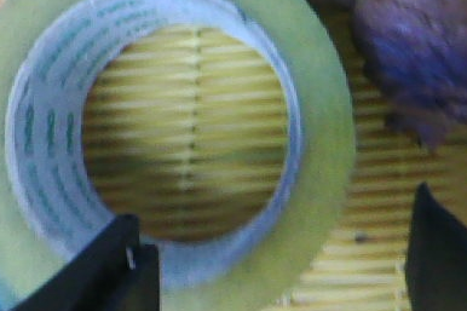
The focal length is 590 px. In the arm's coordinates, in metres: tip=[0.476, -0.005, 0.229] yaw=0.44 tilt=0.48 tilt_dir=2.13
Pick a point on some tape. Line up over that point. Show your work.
Tape: pixel (153, 128)
Spot straight below the gripper: (291, 230)
Offset right in the image ≈ -0.051 m
Offset up in the image ≈ 0.032 m
Image right, in the arm's axes = (cos(yaw), sin(yaw)) = (cos(0.44), sin(0.44)) = (0.905, 0.426)
Image up, in the arm's axes = (-sin(yaw), cos(yaw)) = (-0.426, 0.905)
Move = offset right · image right + offset up · image up = -0.051 · (0.905, 0.426) + 0.032 · (-0.426, 0.905) = (-0.060, 0.007) m
New position = tip + move = (0.476, -0.005) + (-0.060, 0.007) = (0.416, 0.002) m
Length of the move = √((-0.060)² + 0.007²) = 0.060 m
Lined up to begin with (within 0.02 m)? 0.060 ≥ 0.02, so no
